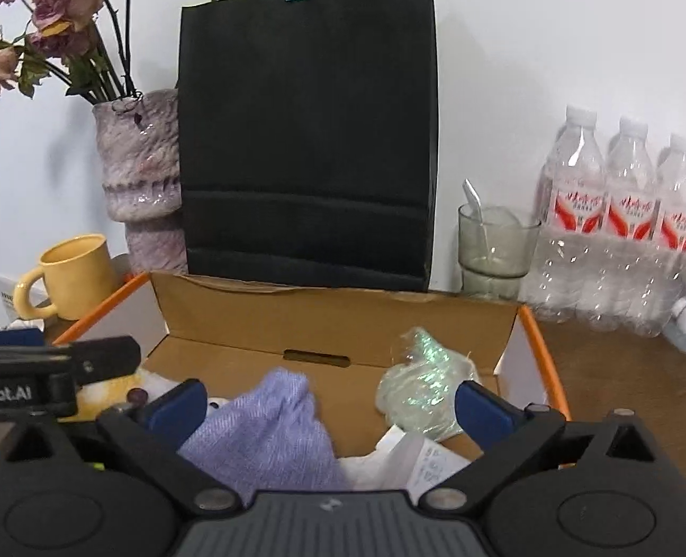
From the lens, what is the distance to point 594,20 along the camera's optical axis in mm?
282

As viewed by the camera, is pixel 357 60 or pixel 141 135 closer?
pixel 357 60

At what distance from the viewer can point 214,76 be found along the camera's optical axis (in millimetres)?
329

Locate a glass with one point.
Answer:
[493,248]

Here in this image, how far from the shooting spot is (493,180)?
400mm

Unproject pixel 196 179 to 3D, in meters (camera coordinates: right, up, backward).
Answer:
(-0.150, 0.103, -0.375)

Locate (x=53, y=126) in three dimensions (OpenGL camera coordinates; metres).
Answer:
(-0.550, 0.296, -0.560)

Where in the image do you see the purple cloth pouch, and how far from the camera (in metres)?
(273, 433), 0.210 metres

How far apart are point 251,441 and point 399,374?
0.323ft

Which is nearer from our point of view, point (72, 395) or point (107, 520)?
point (107, 520)

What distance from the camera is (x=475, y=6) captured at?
32.1 centimetres

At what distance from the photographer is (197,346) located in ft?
1.156

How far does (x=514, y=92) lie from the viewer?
351 millimetres

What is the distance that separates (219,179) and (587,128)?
14.46 inches

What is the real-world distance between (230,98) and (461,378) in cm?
31.0

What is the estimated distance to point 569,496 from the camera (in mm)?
50

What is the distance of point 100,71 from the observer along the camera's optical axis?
0.338 m

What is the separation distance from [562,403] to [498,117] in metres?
0.305

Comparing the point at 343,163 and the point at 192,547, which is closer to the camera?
the point at 192,547
